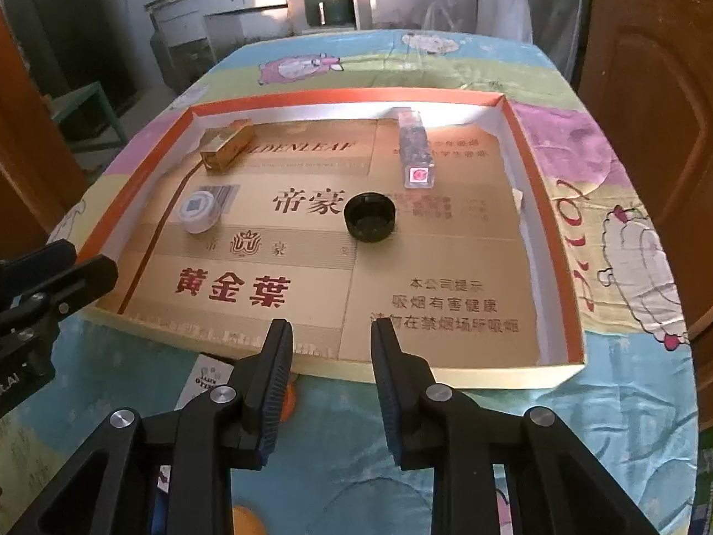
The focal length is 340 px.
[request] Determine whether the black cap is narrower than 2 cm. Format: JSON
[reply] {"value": false}
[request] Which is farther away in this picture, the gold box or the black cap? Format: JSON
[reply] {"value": "gold box"}
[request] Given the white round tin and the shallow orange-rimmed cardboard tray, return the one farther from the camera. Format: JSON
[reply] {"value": "white round tin"}
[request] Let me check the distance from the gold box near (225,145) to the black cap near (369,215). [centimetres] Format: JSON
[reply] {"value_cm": 14}
